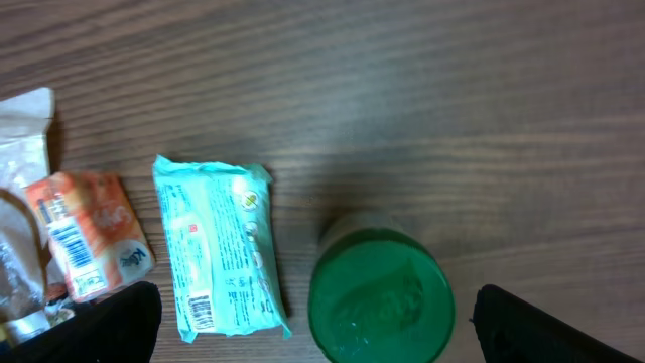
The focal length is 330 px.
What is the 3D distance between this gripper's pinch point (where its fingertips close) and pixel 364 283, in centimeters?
5.4

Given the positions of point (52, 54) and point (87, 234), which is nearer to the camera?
point (87, 234)

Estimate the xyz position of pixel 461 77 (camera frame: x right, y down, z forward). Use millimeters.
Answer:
(94, -69, 217)

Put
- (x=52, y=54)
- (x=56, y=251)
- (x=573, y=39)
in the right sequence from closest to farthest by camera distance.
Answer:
(x=56, y=251) → (x=573, y=39) → (x=52, y=54)

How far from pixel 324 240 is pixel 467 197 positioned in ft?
0.334

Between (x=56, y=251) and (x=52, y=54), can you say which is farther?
(x=52, y=54)

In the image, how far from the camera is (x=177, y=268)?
211 millimetres

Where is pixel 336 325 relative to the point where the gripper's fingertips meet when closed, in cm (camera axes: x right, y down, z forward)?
(0.7, 3.0, 5.0)

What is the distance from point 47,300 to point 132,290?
20.1 centimetres

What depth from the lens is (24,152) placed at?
0.703 feet

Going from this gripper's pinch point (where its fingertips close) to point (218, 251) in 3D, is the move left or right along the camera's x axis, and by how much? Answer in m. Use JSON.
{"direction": "left", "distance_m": 0.065}

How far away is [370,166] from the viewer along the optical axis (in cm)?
22.4

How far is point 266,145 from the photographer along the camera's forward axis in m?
0.228

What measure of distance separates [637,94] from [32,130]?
39.8 centimetres

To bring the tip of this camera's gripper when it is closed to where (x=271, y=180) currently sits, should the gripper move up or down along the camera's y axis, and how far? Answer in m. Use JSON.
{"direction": "up", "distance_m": 0.034}

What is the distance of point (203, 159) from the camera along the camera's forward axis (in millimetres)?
231

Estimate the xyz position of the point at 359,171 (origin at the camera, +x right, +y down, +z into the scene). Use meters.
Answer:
(0.027, -0.006, 0.225)

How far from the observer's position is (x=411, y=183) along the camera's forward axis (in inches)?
8.79

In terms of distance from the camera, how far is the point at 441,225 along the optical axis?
0.734 feet

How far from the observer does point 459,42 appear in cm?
21.6

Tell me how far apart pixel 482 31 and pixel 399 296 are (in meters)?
0.181

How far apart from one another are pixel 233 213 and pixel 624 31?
0.275m

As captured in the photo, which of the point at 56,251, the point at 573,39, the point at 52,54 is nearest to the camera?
the point at 56,251

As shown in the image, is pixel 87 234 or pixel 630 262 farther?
pixel 630 262

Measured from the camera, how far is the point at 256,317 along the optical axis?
0.712 feet

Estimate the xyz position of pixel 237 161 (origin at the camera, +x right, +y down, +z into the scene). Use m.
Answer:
(-0.058, -0.013, 0.229)

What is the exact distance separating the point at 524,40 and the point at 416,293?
0.601 feet
